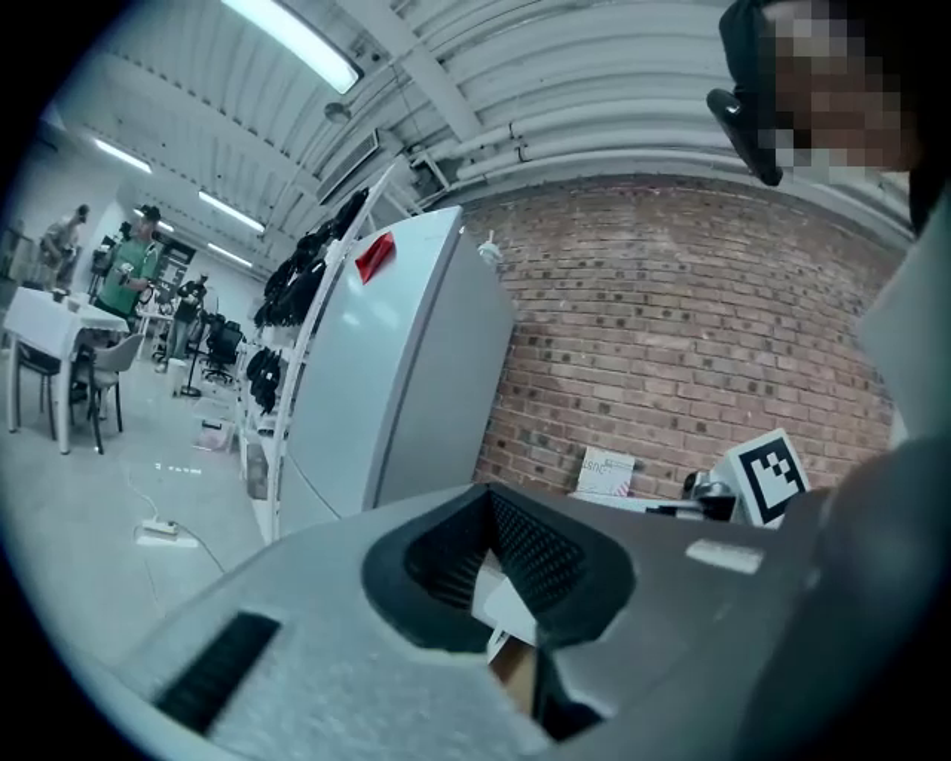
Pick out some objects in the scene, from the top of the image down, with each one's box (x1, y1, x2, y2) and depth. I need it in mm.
white refrigerator: [278, 207, 514, 537]; 475 mm
red cloth: [355, 232, 395, 284]; 618 mm
white printed box: [577, 446, 636, 496]; 691 mm

